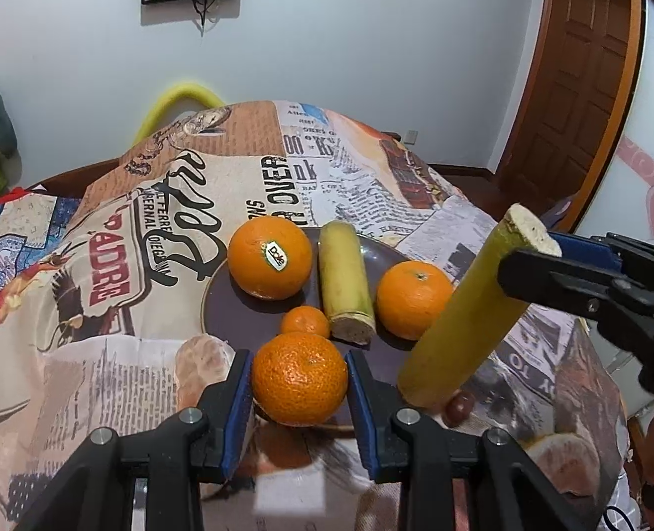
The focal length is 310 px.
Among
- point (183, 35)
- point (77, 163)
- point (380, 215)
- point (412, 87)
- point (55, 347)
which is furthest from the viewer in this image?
point (412, 87)

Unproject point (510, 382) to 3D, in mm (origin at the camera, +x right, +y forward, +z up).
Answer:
(152, 204, -92)

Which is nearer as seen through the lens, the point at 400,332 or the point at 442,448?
the point at 442,448

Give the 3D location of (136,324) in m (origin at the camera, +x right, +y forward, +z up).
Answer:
(-0.136, 0.185, -0.041)

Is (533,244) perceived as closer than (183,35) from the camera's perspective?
Yes

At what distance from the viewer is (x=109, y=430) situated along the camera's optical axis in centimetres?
5.7

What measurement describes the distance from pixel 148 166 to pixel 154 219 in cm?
22.6

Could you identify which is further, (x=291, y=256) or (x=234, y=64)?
(x=234, y=64)

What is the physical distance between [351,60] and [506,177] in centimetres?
145.6

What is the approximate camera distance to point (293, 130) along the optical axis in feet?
1.705

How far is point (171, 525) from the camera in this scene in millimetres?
36

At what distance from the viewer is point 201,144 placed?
42.4 centimetres

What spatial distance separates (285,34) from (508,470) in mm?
1489

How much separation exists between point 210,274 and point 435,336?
0.629 ft

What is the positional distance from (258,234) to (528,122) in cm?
229.6

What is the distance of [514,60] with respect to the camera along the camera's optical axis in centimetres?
147.9

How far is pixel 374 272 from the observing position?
0.892 ft

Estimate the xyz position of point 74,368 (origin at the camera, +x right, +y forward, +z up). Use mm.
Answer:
(-175, 151, -70)

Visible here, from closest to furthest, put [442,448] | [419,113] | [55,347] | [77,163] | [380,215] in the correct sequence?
[442,448]
[55,347]
[380,215]
[77,163]
[419,113]

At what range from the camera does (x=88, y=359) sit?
15.5 centimetres

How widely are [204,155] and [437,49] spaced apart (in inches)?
63.39

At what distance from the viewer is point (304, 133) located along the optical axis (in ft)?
1.719

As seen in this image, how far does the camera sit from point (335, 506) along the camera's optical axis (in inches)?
5.16
